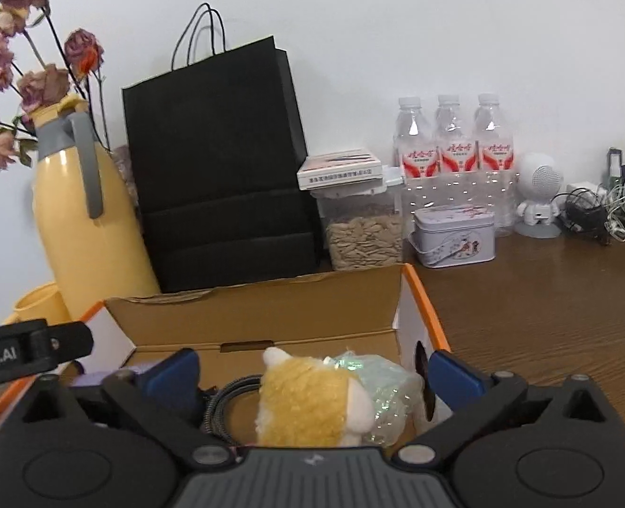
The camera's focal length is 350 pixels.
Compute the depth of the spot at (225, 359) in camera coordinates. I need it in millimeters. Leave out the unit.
330
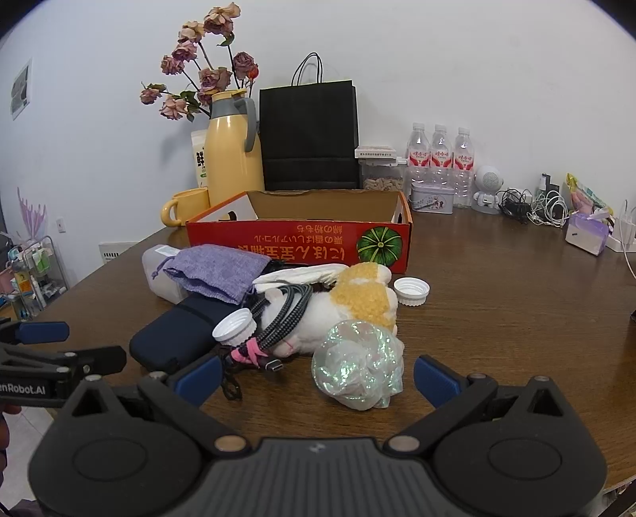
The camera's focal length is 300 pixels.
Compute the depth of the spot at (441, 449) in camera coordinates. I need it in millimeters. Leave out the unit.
52
